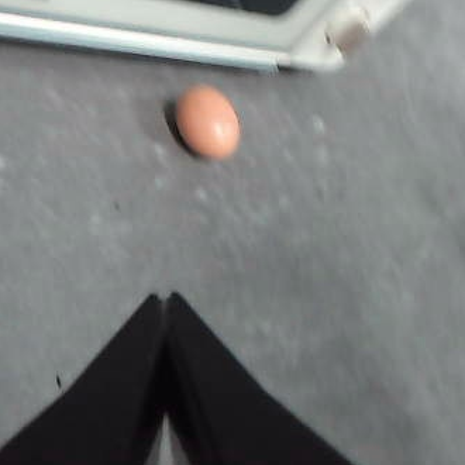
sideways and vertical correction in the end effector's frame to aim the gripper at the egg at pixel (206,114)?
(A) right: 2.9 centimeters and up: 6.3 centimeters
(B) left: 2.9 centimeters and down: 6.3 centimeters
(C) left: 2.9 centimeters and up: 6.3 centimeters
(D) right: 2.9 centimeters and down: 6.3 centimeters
D
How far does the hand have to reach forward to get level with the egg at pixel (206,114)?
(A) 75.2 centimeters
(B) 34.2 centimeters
B
